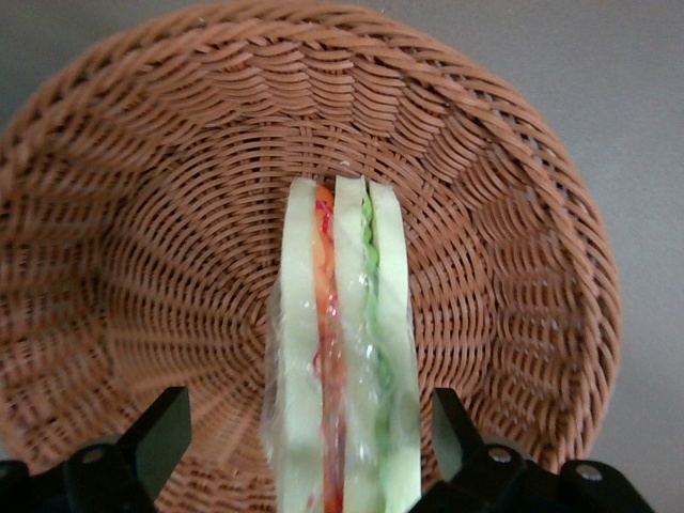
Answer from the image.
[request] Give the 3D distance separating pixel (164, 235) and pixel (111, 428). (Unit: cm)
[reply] 11.6cm.
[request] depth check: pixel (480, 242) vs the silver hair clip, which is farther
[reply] Silver hair clip not found.
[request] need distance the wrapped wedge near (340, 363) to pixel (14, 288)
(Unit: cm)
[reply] 16.2cm.
